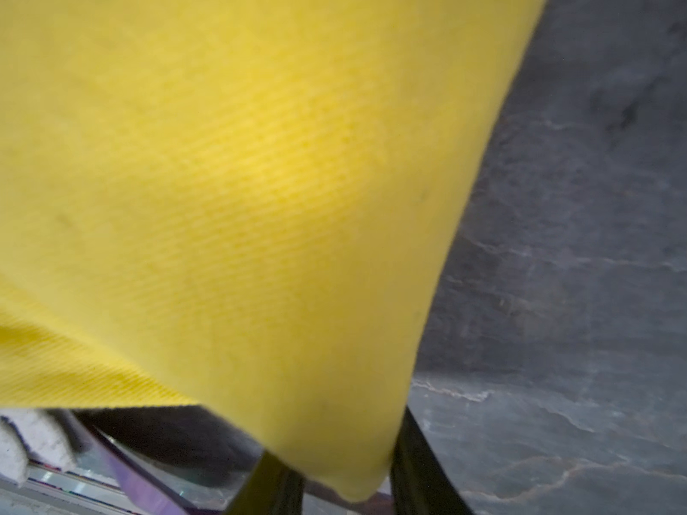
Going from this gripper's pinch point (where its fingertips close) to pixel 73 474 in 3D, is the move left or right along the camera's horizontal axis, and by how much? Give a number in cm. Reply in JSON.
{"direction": "left", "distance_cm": 17.3}

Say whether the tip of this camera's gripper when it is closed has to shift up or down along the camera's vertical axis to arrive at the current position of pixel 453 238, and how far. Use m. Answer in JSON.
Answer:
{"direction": "up", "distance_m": 0.054}

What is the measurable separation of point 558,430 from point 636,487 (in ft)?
0.14

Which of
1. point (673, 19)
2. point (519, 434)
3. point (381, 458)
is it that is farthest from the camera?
point (519, 434)

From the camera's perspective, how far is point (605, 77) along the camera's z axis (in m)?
0.06

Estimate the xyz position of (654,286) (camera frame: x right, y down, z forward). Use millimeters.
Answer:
(84, 7, 78)

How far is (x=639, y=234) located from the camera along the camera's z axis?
7.3 centimetres

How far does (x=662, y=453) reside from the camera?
103 mm

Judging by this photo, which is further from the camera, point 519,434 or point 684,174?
point 519,434

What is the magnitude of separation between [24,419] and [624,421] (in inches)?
10.48

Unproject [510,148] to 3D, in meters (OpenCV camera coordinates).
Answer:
(0.040, -0.025, 0.070)

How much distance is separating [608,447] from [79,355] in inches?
7.32

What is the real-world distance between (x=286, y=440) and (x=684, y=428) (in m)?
0.13

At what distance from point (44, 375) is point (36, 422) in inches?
3.65

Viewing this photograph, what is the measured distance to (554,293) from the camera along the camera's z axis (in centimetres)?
8.3

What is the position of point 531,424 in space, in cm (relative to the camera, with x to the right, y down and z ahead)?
(6.9, 5.7, 10.7)

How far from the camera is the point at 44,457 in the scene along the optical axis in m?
0.17

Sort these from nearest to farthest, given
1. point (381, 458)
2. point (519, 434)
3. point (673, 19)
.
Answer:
point (673, 19) < point (381, 458) < point (519, 434)

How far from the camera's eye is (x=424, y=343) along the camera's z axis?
0.10 m

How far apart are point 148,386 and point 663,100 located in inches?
6.14

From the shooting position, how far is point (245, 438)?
139 millimetres

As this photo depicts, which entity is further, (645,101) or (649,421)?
(649,421)

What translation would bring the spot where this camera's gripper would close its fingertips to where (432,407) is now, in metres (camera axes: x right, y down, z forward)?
(0.033, 0.004, 0.015)

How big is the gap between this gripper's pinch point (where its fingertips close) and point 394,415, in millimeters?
21

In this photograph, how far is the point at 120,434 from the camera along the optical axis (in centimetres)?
15.4

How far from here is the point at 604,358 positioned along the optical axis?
9.0cm

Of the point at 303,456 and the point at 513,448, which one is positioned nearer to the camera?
the point at 303,456
